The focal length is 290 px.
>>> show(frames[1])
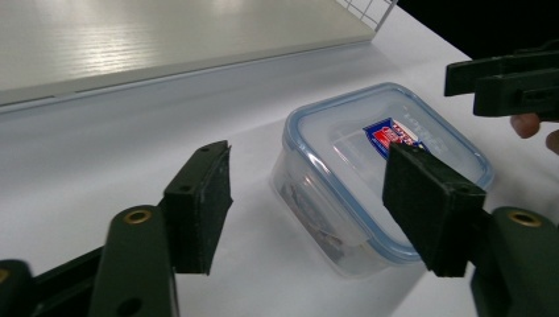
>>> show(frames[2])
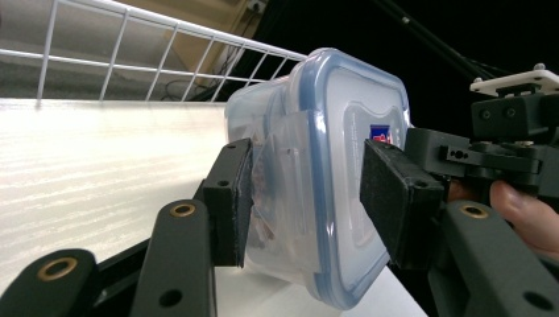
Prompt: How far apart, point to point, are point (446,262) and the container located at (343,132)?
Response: 5.2 centimeters

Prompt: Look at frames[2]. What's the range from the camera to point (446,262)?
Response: 6.6 centimeters

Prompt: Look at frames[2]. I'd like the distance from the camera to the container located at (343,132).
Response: 10.4 centimeters

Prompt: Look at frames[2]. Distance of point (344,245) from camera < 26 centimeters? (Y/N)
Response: Y

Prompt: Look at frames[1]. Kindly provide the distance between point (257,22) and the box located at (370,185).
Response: 21.6 centimeters

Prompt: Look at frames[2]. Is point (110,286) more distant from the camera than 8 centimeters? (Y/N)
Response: N

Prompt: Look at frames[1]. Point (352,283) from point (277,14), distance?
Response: 26.9 centimeters

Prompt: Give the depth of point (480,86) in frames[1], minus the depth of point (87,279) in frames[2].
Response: 11.3 centimeters

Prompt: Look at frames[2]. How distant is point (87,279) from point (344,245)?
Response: 8.8 centimeters

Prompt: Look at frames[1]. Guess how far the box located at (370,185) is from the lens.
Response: 13.5 centimeters

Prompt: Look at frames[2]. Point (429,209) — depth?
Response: 7.1 centimeters

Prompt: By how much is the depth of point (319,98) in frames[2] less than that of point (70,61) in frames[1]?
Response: 8.4 centimeters

